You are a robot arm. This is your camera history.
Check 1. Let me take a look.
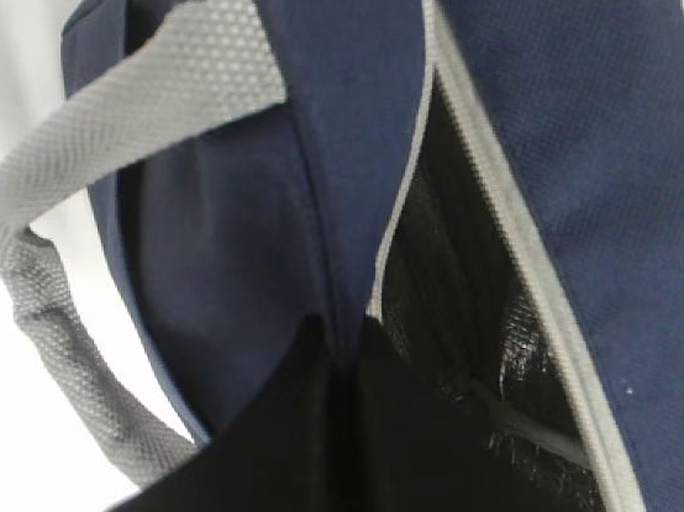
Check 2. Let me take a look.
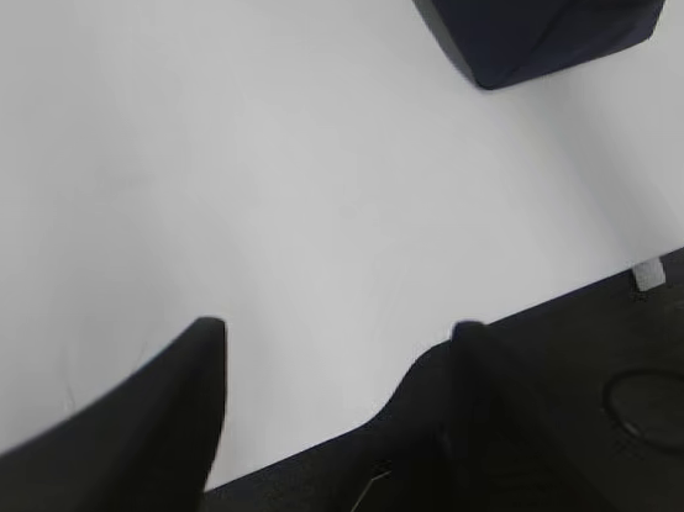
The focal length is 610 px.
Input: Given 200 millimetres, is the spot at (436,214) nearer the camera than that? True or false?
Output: false
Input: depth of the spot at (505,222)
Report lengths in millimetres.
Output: 350 millimetres
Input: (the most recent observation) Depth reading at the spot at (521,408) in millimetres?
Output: 87 millimetres
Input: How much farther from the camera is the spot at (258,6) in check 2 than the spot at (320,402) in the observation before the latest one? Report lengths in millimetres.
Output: 303 millimetres
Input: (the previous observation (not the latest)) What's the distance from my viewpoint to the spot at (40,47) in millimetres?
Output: 266 millimetres
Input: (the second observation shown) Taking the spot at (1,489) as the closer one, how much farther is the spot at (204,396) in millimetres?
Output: 41 millimetres
